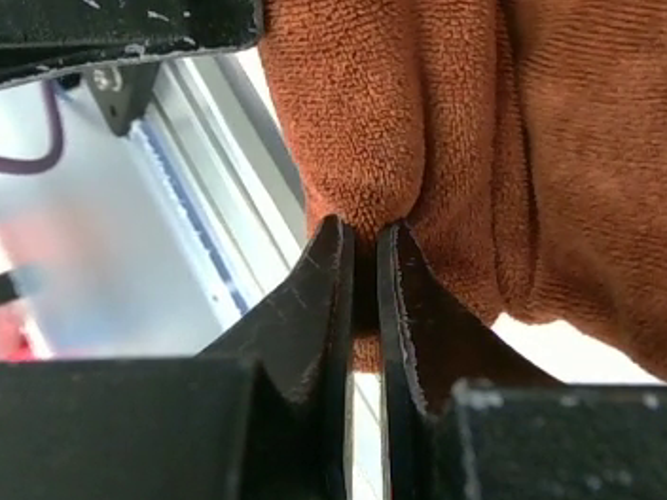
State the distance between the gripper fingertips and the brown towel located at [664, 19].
6.8 centimetres
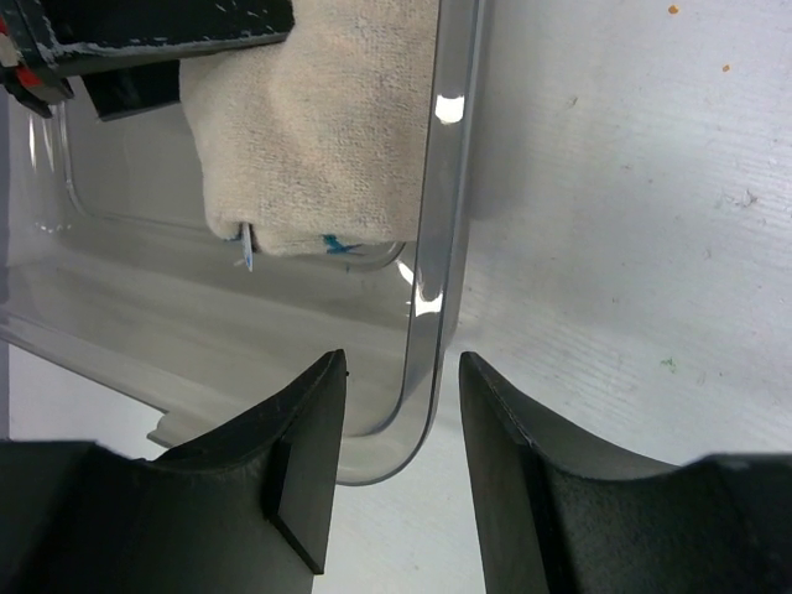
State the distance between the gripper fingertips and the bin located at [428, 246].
3.8 centimetres
